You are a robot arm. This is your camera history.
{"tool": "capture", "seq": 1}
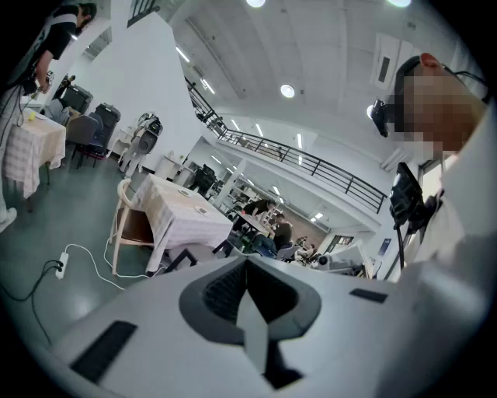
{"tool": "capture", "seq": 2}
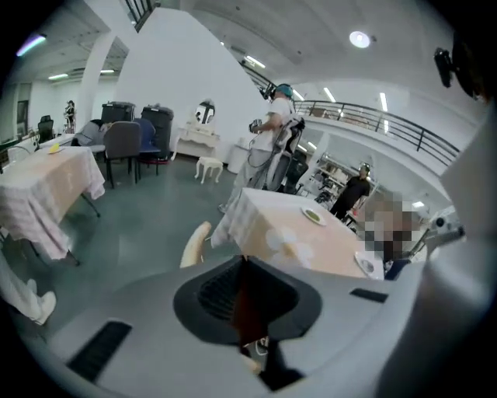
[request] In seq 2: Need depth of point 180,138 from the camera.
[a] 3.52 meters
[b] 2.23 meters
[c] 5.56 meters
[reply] b
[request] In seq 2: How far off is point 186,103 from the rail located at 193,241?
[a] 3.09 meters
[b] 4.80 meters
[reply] a
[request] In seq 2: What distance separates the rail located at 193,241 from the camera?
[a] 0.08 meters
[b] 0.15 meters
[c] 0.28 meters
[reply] c
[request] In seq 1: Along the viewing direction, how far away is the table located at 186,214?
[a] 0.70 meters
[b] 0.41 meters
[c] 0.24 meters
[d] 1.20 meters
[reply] a
